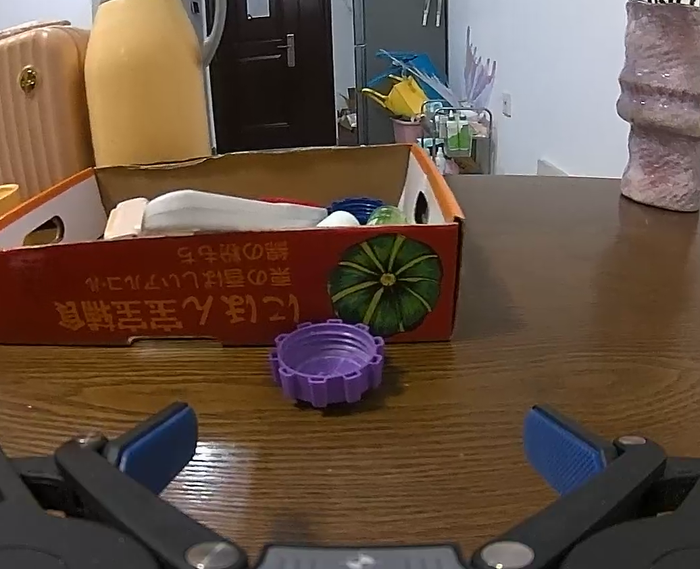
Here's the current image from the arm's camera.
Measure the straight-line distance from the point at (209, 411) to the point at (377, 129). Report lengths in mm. 2952mm
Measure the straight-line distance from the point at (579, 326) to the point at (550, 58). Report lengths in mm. 1316mm
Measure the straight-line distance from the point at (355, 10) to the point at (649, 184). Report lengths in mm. 2692mm
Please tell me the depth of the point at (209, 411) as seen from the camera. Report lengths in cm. 23.0cm
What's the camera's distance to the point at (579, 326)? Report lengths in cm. 28.4cm
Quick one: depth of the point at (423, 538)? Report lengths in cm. 16.2cm
